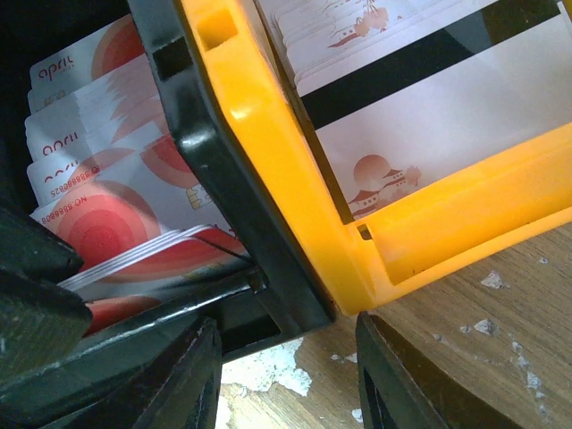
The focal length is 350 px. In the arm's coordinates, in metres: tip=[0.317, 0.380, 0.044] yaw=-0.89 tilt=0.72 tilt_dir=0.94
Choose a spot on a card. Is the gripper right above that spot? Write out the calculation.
Card: at (113, 45)
Where the gripper would land: (289, 336)
Gap right in the image ≈ -0.083 m
Gap up in the image ≈ 0.123 m
Image right, in the arm's axes = (cos(yaw), sin(yaw)) = (cos(-0.89), sin(-0.89)) = (0.629, -0.777)
Image up, in the arm's axes = (-sin(yaw), cos(yaw)) = (0.777, 0.629)
Move = gap right × image right + gap up × image up = -0.083 × (0.629, -0.777) + 0.123 × (0.777, 0.629) = (0.043, 0.142) m
Goal = tip + move = (0.317, 0.380) + (0.043, 0.142) = (0.360, 0.522) m
Length of the move = √(0.043² + 0.142²) = 0.148 m
Lined up (within 0.02 m)? 0.148 ≥ 0.02, so no
